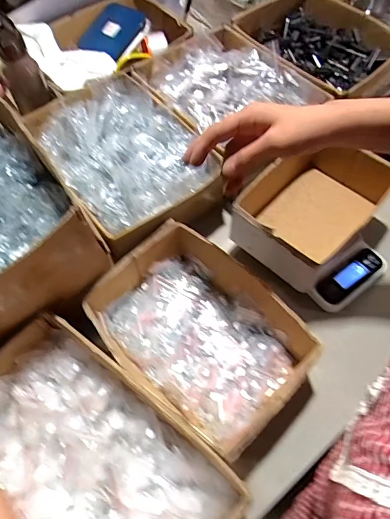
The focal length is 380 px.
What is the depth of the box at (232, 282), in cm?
56.2
